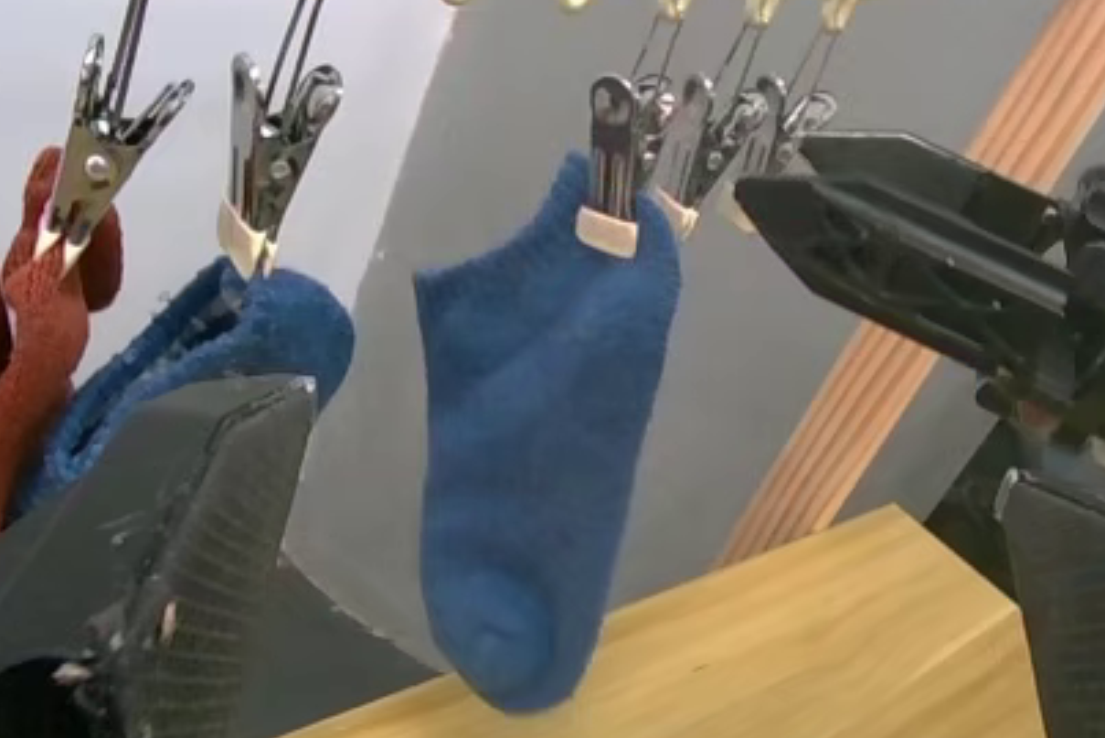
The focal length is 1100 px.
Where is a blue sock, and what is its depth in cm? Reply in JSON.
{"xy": [547, 330], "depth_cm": 32.8}
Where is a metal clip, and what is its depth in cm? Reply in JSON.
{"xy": [108, 141], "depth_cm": 20.8}
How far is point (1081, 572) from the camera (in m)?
0.09
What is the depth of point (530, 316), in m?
0.33
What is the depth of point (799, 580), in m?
0.60
